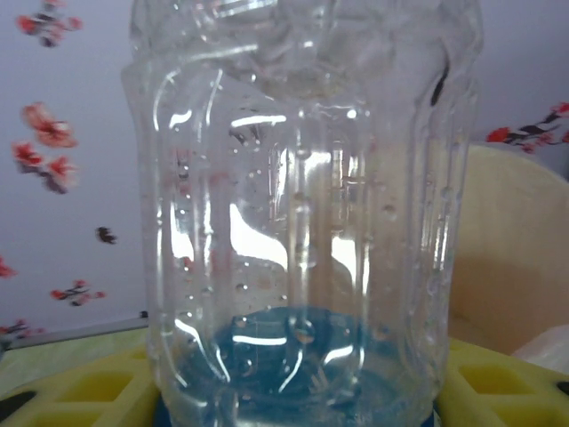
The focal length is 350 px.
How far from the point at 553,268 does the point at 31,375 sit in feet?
3.006

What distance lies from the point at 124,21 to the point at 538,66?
0.475m

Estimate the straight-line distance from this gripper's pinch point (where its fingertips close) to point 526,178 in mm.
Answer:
325

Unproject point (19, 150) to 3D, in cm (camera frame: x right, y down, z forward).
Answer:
(-38.7, -9.2, 49.5)

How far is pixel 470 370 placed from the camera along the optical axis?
6.8cm

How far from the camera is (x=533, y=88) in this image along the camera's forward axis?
1.355 feet

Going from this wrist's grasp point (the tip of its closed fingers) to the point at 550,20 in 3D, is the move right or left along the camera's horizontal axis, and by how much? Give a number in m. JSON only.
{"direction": "right", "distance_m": 0.279}

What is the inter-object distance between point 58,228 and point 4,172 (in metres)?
0.119

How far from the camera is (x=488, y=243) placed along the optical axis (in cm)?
40.6

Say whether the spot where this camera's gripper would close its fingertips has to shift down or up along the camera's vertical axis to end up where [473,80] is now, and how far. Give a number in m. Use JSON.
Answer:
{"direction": "up", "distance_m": 0.187}

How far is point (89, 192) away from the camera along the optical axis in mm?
540

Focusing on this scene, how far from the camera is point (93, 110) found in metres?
0.452

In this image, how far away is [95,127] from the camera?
467 mm

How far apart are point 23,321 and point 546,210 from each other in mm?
990

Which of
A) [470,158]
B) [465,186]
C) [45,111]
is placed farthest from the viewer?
[45,111]

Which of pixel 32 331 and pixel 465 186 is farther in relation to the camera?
pixel 32 331

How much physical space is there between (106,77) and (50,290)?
1.654 feet

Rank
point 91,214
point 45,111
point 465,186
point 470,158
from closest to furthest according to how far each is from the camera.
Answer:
point 470,158, point 465,186, point 45,111, point 91,214

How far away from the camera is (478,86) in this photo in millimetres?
404

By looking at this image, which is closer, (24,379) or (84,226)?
(84,226)

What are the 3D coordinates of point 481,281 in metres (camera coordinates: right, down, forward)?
(0.253, 0.088, 0.447)

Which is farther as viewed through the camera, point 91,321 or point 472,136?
point 91,321

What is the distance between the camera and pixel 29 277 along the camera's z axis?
68.1 cm

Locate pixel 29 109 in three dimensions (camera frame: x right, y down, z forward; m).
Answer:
(-0.341, -0.138, 0.454)

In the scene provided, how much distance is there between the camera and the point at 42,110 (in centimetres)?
45.4

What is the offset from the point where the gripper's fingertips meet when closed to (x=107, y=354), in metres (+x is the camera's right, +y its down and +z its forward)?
(-0.364, 0.246, 0.598)

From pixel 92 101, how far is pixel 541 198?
51.7 cm
